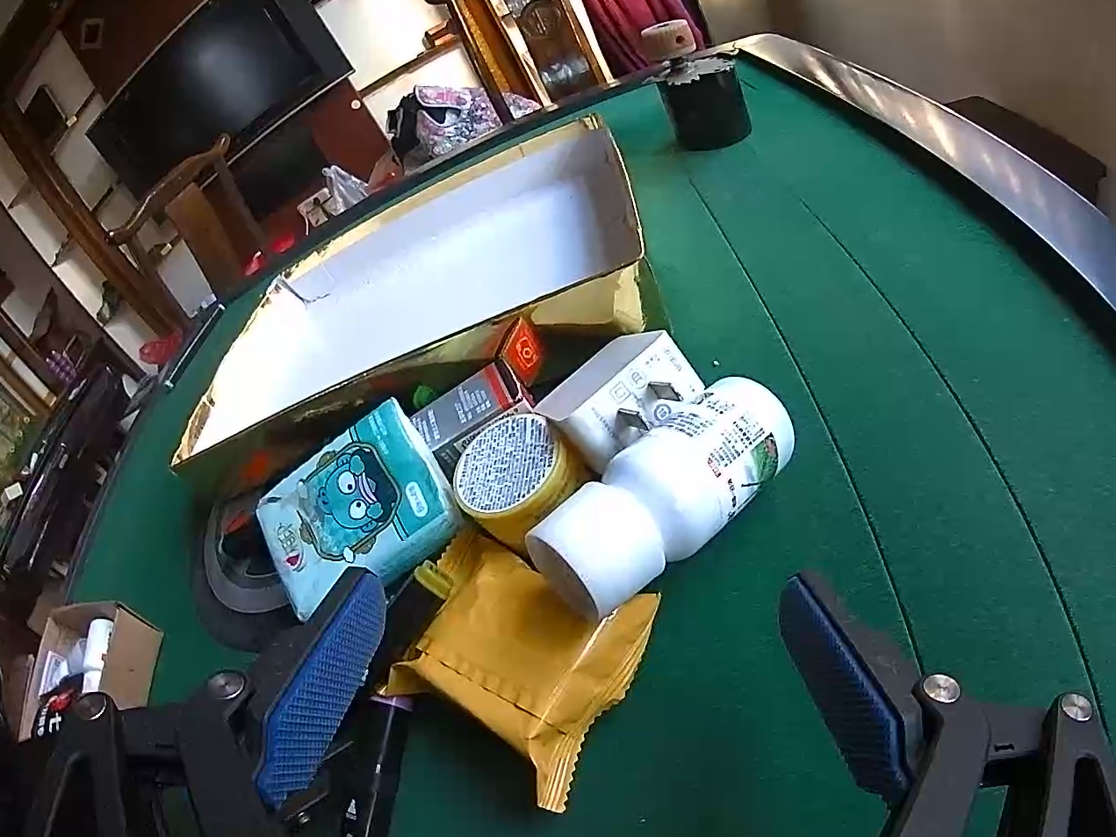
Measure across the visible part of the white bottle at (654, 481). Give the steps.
Actual size: about 3.1 cm
Endpoints: (627, 448), (705, 542)
Apparent size = sqrt((705 - 627)^2 + (542 - 448)^2) = 122 px
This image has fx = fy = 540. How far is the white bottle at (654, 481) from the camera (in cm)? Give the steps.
Depth = focal length * actual size / apparent size = 540 * 3.1 / 122 = 13.7 cm
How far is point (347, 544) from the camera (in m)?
0.175
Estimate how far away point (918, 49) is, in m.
0.864
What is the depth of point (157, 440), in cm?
45.2
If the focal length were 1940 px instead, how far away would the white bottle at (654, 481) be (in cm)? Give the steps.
Depth = focal length * actual size / apparent size = 1940 * 3.1 / 122 = 49.3 cm
